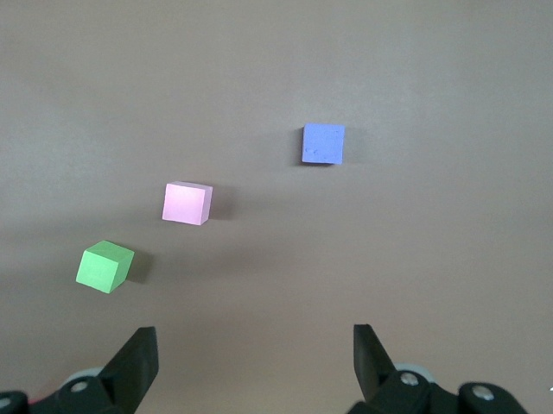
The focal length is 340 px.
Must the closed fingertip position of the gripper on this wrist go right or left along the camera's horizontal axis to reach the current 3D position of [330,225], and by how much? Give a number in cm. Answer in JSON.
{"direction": "right", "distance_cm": 10.2}

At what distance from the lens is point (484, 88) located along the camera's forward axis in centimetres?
54.9

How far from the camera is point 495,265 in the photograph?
0.59 meters

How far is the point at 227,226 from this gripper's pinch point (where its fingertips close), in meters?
0.44

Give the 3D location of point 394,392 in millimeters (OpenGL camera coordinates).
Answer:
(34, -55, -98)

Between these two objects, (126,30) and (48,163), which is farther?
(48,163)

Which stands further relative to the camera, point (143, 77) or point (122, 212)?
point (122, 212)

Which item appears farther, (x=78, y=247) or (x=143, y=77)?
(x=78, y=247)

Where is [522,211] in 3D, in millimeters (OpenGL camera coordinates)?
(426, -6, -579)

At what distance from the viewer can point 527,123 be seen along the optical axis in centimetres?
55.6

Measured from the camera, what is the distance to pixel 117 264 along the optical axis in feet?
1.80

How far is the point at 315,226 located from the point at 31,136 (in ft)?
1.72

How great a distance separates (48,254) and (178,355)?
0.31 m

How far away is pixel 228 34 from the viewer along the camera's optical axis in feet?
1.80

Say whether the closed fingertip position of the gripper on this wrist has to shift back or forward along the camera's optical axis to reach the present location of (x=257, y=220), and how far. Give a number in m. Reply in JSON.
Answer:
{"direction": "forward", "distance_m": 0.431}

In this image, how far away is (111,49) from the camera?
556 mm

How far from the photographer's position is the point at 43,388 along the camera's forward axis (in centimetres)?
65.9

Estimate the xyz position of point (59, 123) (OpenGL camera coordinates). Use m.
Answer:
(-0.383, 0.148, -0.577)

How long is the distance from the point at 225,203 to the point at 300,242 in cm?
15.1

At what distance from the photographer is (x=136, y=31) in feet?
1.81

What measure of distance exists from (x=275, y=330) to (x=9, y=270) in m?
0.51

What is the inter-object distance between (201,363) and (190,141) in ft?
1.38

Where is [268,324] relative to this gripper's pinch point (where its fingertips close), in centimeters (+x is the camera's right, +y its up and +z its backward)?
(-0.9, -15.9, -46.1)

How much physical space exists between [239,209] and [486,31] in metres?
0.50

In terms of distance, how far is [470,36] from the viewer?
538 millimetres
